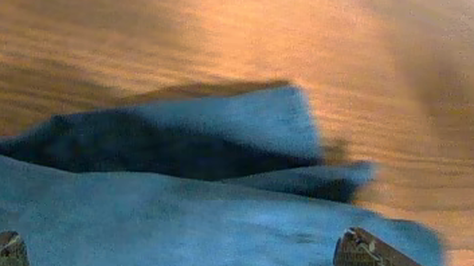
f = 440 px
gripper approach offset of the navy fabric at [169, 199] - 0.116 m.
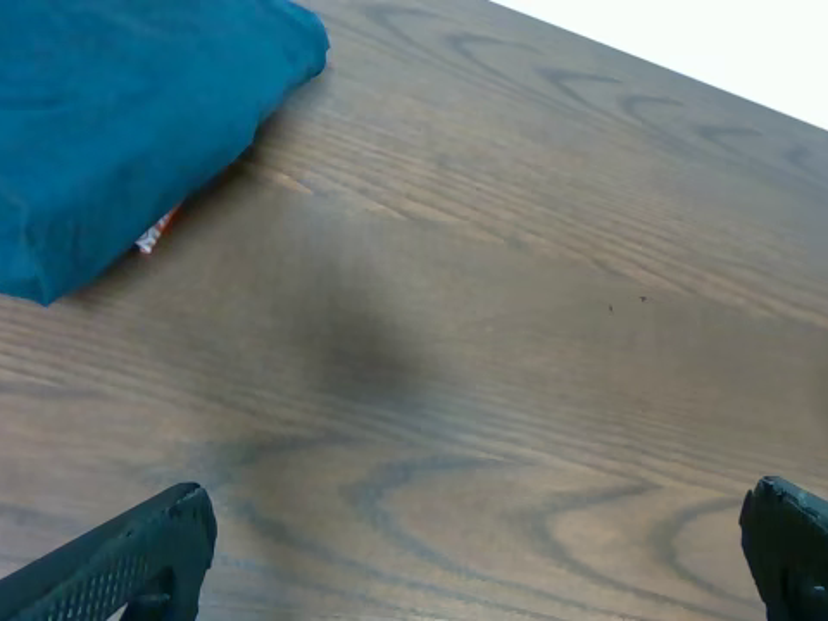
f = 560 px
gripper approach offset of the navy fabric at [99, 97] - 0.235 m.
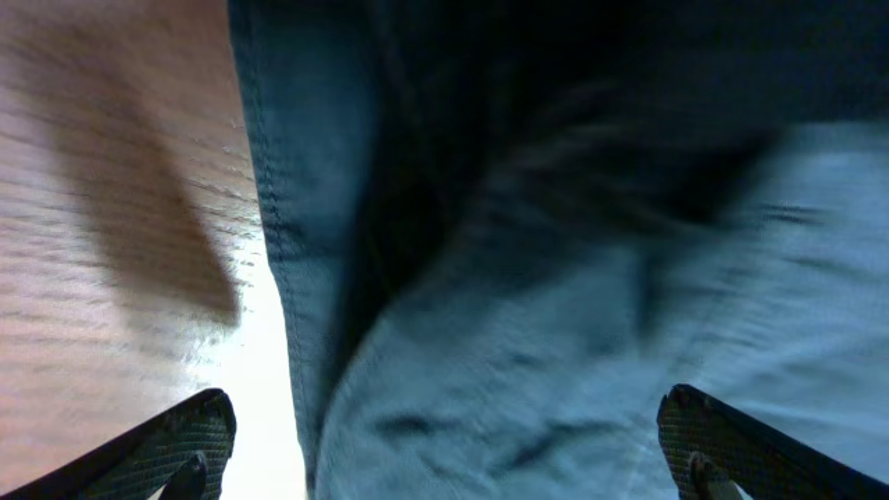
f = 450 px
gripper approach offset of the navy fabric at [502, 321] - 0.037 m.
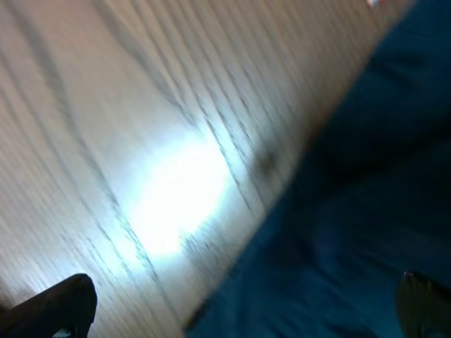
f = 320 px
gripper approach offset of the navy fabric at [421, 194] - 0.061 m.
